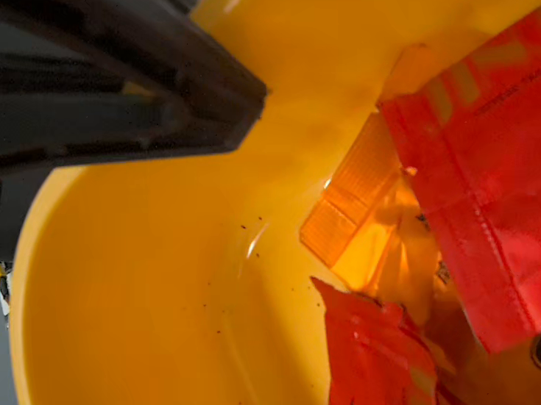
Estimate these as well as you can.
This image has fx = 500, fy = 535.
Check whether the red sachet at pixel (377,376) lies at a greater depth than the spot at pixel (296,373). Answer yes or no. no
